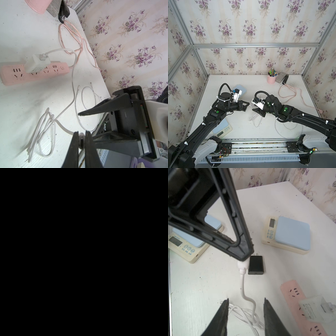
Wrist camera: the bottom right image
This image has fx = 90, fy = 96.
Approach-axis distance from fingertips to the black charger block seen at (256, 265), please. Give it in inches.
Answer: 6.8 inches
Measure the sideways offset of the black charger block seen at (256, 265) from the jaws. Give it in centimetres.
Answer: Right by 3.1 centimetres
